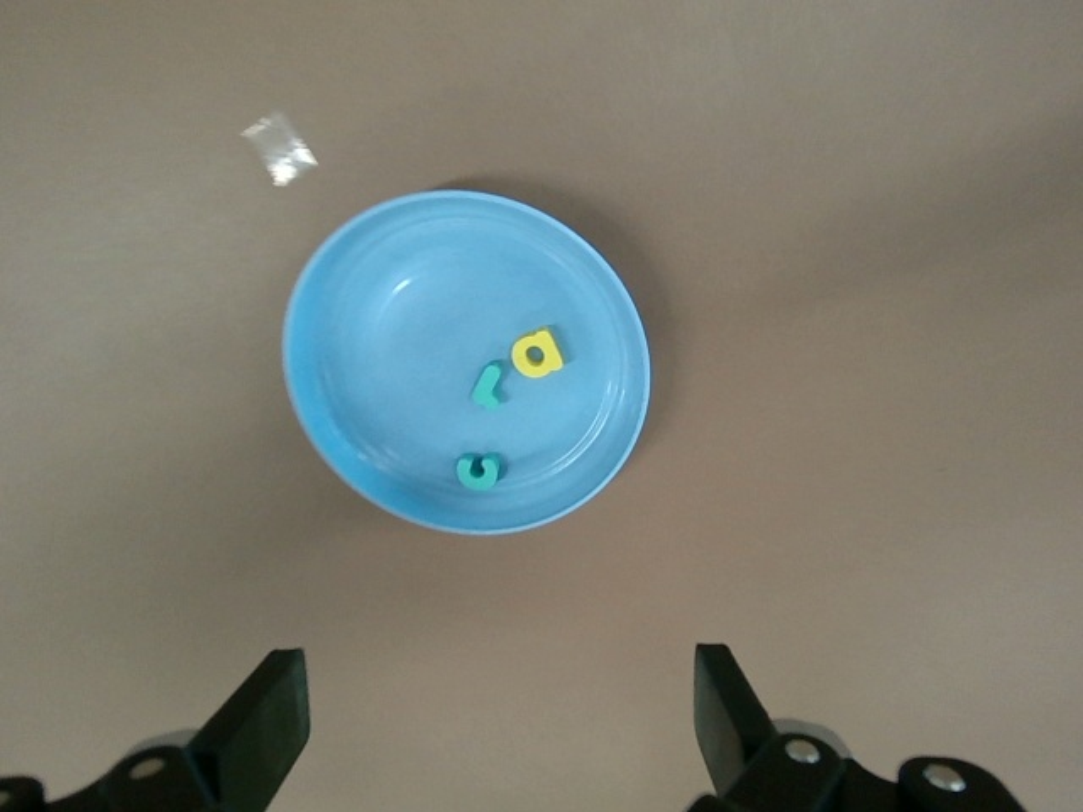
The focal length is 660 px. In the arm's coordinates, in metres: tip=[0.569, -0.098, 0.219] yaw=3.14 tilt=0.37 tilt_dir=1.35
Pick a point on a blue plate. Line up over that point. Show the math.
Blue plate: at (364, 345)
Where the gripper would land: (558, 358)
Gap right in the image ≈ -0.108 m
Gap up in the image ≈ 0.005 m
Image right, in the arm's axes = (cos(yaw), sin(yaw)) = (cos(3.14), sin(3.14)) = (-1.000, 0.002)
Image up, in the arm's axes = (-sin(yaw), cos(yaw)) = (-0.002, -1.000)
Move = gap right × image right + gap up × image up = -0.108 × (-1.000, 0.002) + 0.005 × (-0.002, -1.000) = (0.108, -0.005) m
Goal = tip + move = (0.569, -0.098) + (0.108, -0.005) = (0.677, -0.103) m
Length of the move = √(0.108² + (-0.005)²) = 0.108 m
Lined up before moving (within 0.02 m)? 0.108 ≥ 0.02, so no
